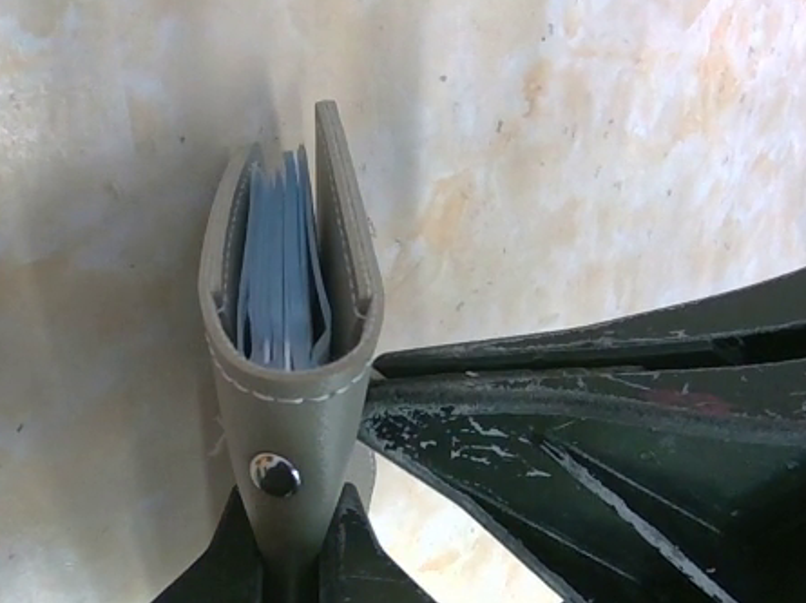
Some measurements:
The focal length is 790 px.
How far would my fingertips travel in a straight line to get to the grey card holder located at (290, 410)? A rough figure will do. Answer in a sentence. The gap from the gripper tips to the grey card holder is around 6 cm.
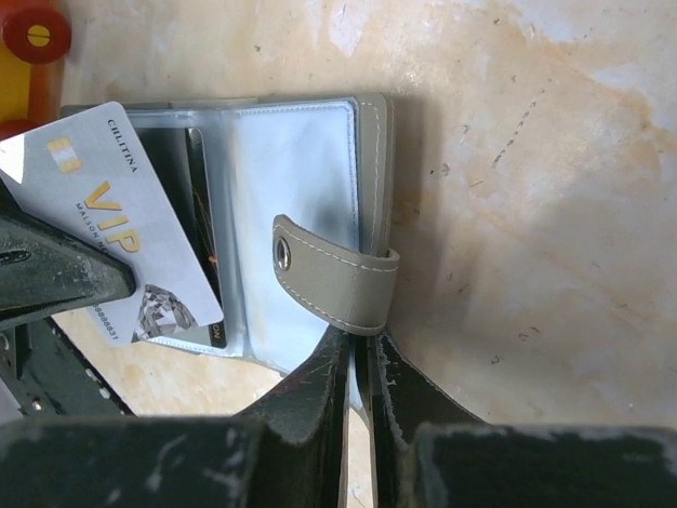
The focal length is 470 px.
How far would my fingertips travel in a straight line to get to the pale vip card? A rough figure will do. Answer in a sentence. The gap from the gripper tips to the pale vip card is around 11 cm.
